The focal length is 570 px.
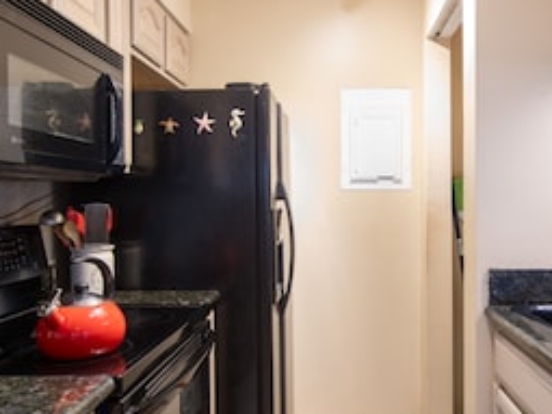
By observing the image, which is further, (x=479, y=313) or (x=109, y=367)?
(x=479, y=313)

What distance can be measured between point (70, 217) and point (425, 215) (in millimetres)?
1736

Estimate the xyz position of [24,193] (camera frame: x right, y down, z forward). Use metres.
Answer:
(-0.85, -0.05, 2.05)

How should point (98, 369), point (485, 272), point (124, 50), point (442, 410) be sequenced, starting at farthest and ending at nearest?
1. point (442, 410)
2. point (124, 50)
3. point (485, 272)
4. point (98, 369)

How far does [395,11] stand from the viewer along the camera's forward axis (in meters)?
3.02

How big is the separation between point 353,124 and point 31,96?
197 cm

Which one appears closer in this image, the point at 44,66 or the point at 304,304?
the point at 44,66

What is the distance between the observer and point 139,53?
91.5 inches

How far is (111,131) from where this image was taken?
5.88 ft

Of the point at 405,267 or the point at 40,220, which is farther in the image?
the point at 405,267

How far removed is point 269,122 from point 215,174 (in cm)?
30

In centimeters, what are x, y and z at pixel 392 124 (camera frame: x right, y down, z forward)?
(65, -45, 304)

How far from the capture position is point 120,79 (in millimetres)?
1992

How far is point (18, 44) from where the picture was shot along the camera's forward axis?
1.31m

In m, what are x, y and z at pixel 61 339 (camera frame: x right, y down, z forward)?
(-0.48, 0.30, 1.35)

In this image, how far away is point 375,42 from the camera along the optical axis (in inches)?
120

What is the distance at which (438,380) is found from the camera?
9.29 ft

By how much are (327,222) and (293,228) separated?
0.31 meters

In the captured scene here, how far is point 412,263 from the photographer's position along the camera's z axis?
3050 millimetres

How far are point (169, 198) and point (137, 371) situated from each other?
1061 mm

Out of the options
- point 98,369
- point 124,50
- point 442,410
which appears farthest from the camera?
point 442,410

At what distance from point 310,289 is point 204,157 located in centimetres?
115

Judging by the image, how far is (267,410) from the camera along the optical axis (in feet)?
7.59
